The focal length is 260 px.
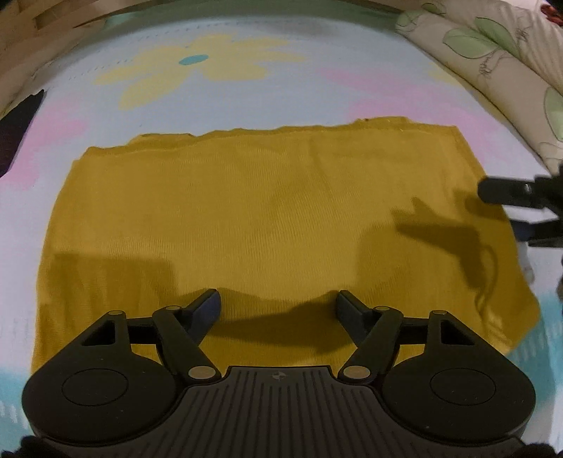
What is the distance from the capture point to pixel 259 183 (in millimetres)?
180

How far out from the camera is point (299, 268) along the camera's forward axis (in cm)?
15.7

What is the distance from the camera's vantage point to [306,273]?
156mm

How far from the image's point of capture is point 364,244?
6.57 inches

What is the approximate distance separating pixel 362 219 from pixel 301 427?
14.9 cm

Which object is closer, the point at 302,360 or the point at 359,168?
the point at 302,360

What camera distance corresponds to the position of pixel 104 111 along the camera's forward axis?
0.251 meters

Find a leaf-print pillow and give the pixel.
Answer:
(500,70)

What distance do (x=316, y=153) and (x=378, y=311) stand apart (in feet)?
0.447

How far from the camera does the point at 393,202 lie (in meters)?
0.182

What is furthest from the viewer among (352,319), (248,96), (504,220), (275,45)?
(275,45)

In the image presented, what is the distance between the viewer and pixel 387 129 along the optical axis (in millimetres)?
222

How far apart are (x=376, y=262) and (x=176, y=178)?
15.5 cm

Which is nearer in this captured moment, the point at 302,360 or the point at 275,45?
the point at 302,360

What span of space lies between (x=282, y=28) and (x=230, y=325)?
559mm

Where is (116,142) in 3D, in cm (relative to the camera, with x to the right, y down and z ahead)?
(-17.1, -10.0, 22.3)

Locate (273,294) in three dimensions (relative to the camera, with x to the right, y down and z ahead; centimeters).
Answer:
(-0.4, 3.3, 15.0)

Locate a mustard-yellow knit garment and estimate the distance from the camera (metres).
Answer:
(267,218), 0.166 metres

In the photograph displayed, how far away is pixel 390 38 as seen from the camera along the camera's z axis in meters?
0.465
